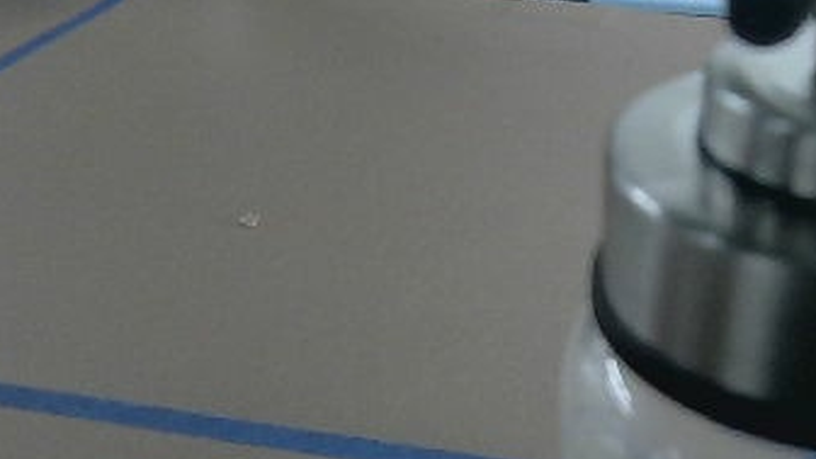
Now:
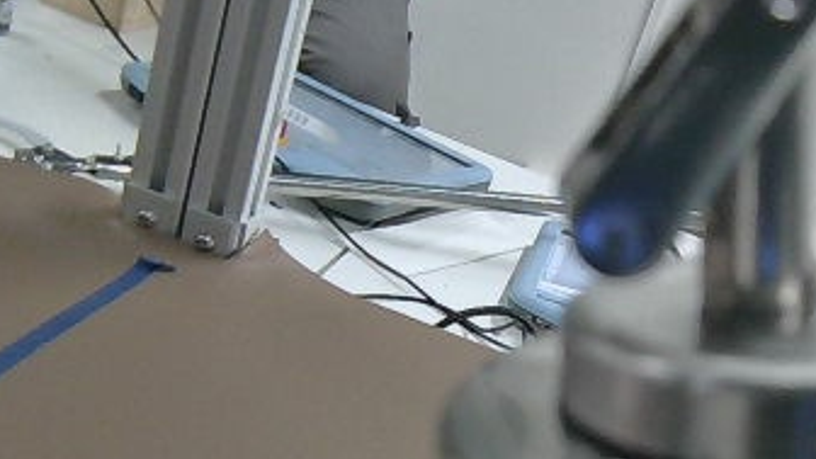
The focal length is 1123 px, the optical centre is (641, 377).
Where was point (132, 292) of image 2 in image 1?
[114, 8]
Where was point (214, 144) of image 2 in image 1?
out of view
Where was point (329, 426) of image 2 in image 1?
[286, 65]
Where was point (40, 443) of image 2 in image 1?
[20, 113]
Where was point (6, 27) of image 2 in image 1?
out of view
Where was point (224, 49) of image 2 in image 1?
out of view
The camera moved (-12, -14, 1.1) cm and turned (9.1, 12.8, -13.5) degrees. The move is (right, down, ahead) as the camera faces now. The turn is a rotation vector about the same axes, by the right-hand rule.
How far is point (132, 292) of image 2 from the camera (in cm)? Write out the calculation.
Same point in image 1: (114, 8)
Lens distortion: small
Corrected for the turn = (114, 8) rotated by (-9.1, -12.8, 13.5) degrees = (-99, 11)
Parallax in y = 11 - 292 = -281 px
Pixels from centre = 11 - 377 = -366 px
Depth = (focal length * move down - pixels from centre * move ahead) / parallax = (1123 * (-14) - (-366) * 1.1) / (-281) = (-15722 - (-402.6)) / (-281) = -15319.4 / (-281) = 54.5 cm
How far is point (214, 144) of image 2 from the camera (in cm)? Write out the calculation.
Same point in image 1: out of view, so can't triangulate
Depth: about 57.0 cm
